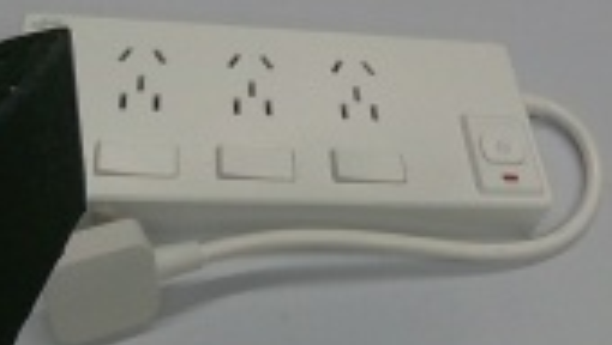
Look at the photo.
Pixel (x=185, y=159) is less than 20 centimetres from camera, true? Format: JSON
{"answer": false}
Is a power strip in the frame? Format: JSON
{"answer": true}
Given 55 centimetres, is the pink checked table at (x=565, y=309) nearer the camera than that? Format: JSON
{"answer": null}
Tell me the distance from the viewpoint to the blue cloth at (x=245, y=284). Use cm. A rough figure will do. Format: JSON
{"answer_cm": null}
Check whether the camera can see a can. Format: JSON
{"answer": false}
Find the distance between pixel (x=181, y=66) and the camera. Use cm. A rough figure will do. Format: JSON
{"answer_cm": 32}
